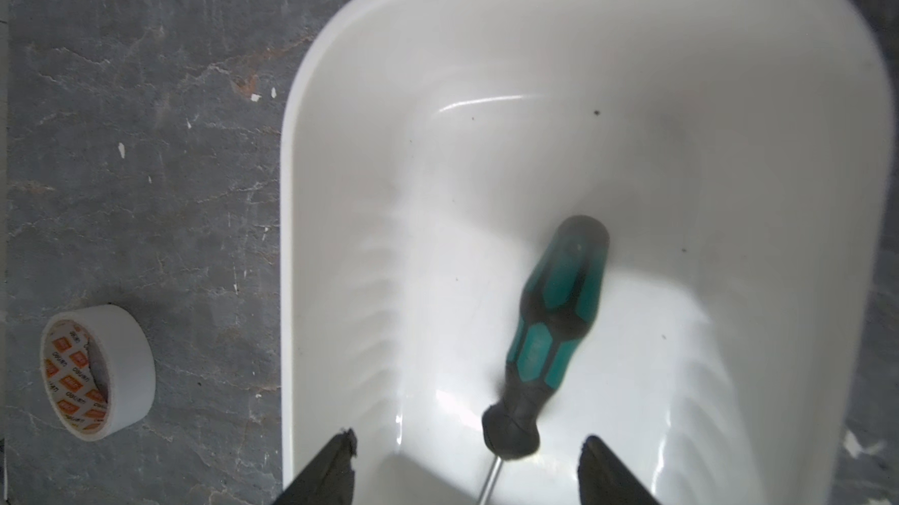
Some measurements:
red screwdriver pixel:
no red screwdriver visible
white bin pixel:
(343, 188)
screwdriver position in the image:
(550, 330)
